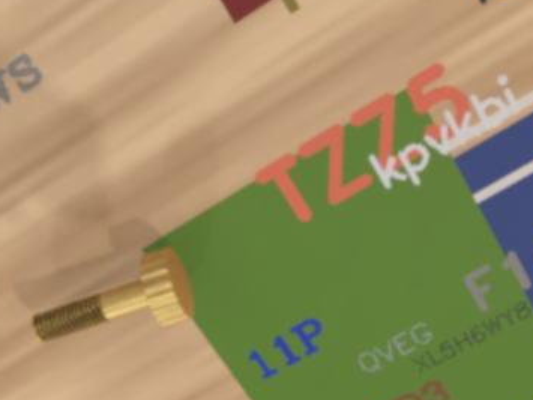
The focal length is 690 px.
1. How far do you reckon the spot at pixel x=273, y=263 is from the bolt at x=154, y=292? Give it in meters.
0.026 m
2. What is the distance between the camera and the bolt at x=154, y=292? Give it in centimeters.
12.4 cm
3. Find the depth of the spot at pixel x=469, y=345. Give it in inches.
5.6 in
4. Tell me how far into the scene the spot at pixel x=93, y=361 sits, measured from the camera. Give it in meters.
0.143 m
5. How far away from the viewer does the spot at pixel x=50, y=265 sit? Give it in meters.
0.137 m
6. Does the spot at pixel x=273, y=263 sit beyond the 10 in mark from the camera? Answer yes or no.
no
